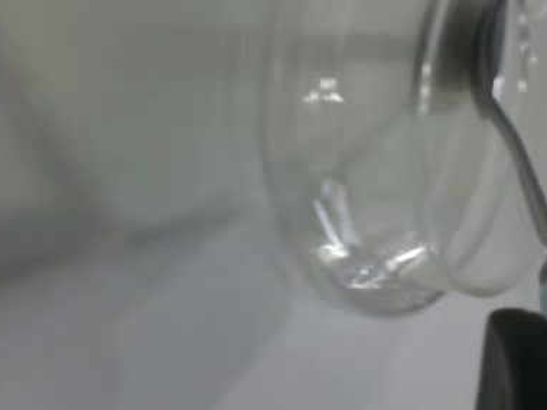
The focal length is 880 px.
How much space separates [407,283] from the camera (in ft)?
0.691

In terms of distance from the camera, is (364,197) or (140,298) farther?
(364,197)

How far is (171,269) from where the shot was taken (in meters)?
0.144

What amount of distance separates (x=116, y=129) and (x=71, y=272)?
0.072 feet

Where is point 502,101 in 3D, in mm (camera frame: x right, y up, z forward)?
(62, 28, 238)

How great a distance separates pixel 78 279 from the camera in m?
0.129

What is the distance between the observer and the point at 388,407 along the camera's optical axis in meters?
0.213

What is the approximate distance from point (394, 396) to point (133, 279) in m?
0.098

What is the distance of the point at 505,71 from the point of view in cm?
23.6

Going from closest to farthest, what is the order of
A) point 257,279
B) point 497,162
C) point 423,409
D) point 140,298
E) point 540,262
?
point 423,409, point 140,298, point 257,279, point 497,162, point 540,262

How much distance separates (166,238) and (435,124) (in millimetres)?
88

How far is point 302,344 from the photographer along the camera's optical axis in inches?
7.03

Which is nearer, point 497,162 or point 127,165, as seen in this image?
point 127,165

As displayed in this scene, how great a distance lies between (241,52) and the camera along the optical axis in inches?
5.89

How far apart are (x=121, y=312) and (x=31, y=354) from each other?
1.7cm

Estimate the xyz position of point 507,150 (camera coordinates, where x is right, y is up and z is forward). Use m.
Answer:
(0.064, 0.015, 0.244)

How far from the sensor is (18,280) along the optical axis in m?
0.121

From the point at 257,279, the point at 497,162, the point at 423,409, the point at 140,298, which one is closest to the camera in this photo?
the point at 423,409

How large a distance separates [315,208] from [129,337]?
50 millimetres

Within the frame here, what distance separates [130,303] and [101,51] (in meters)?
0.040

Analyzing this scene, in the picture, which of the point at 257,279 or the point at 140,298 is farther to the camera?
the point at 257,279

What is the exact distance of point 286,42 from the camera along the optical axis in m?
0.158

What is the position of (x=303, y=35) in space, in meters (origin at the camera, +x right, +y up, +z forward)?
(0.006, 0.031, 0.162)
